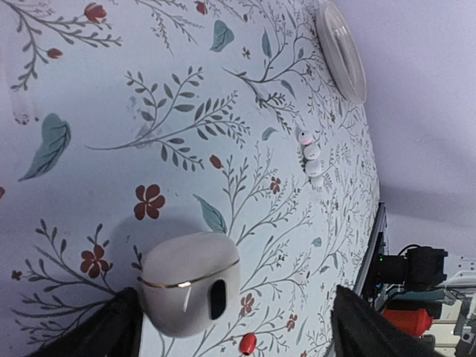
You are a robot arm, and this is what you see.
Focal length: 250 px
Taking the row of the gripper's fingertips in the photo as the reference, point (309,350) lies below it.
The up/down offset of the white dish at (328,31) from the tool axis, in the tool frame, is 13.9 centimeters up.
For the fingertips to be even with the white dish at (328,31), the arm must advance 28.9 centimeters.
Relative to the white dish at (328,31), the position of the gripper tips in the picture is lower.
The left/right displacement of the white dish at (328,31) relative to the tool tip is 12.6 centimeters to the right.
